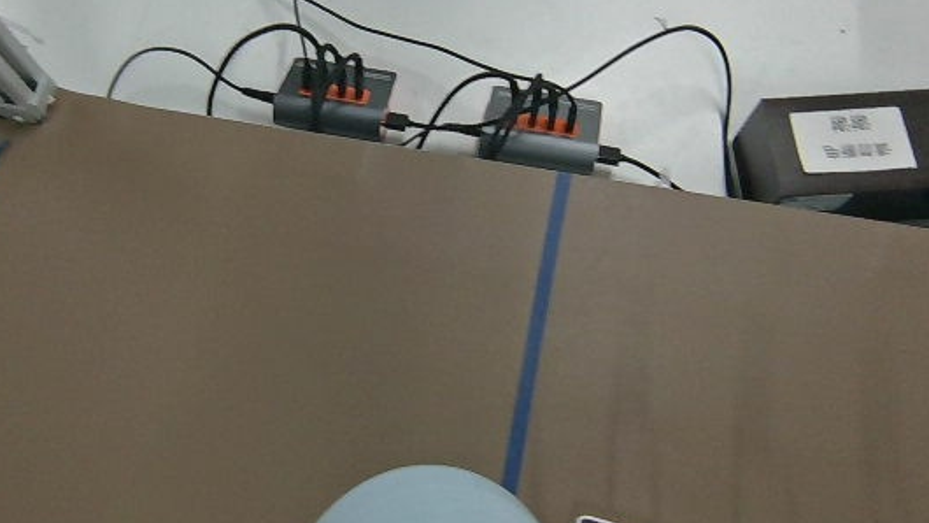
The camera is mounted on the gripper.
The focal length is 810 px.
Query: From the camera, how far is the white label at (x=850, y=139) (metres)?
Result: It's 0.590 m away.
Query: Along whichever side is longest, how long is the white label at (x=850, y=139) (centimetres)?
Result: That's around 8.1 cm.
